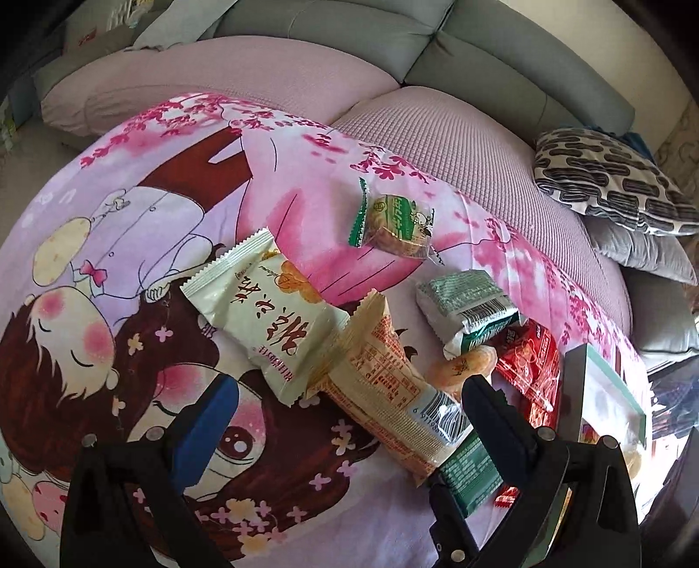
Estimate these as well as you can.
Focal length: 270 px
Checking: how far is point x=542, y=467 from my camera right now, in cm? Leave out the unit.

4.9

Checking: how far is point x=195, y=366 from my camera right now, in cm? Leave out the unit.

13.0

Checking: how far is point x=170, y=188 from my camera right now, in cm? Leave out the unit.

15.9

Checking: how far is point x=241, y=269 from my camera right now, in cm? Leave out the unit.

14.6

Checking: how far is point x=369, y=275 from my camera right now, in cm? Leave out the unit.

18.8

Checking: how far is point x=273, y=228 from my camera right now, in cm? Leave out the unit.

17.4

